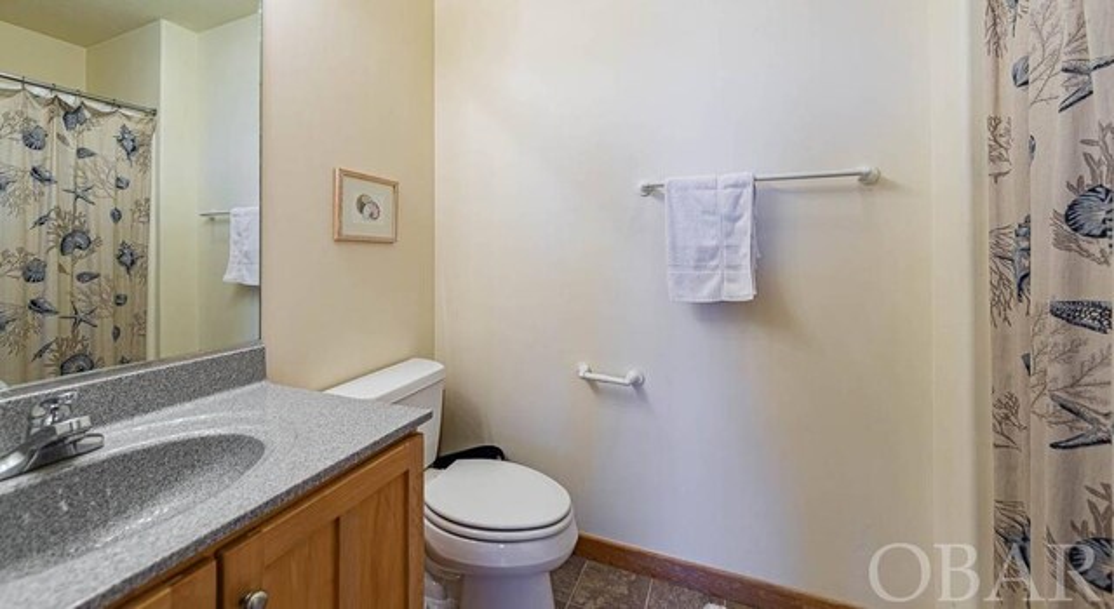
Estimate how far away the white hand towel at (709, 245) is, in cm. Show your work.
Edge pixels: (709, 175), (709, 303)
Physical span: about 38.6 cm
Span in the image = 303 - 175 = 128 px
Focal length: about 460 px
Distance = focal length * physical span / span in the image = 460 * 38.6 / 128 = 138.7 cm
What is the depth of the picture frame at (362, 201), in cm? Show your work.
Edge pixels: (365, 173), (365, 242)
Physical span: about 22.9 cm
Span in the image = 242 - 173 = 69 px
Distance = focal length * physical span / span in the image = 460 * 22.9 / 69 = 152.7 cm
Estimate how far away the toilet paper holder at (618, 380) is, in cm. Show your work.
Edge pixels: (576, 371), (644, 381)
Physical span: about 24.2 cm
Span in the image = sqrt((644 - 576)^2 + (381 - 371)^2) = 69 px
Distance = focal length * physical span / span in the image = 460 * 24.2 / 69 = 161.3 cm
